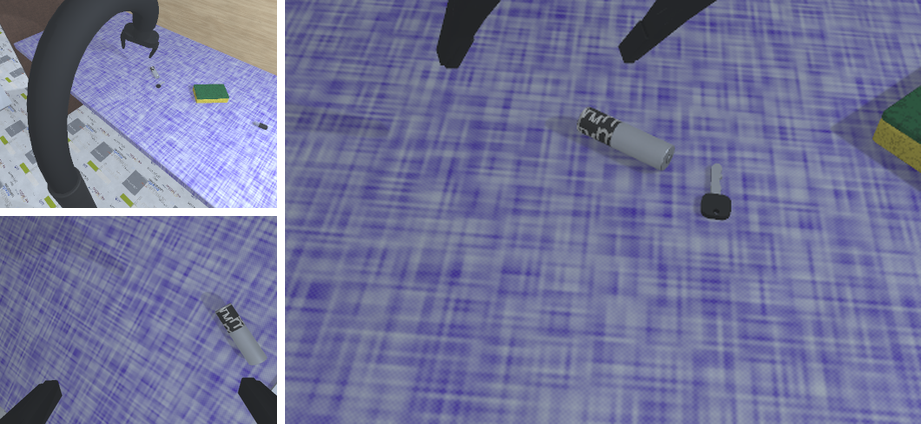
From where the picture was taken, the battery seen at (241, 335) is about 15 cm away.
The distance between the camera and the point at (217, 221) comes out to 18 cm.
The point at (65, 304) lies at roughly 25 cm from the camera.
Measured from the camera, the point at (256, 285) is 16 cm away.
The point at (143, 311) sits 21 cm from the camera.
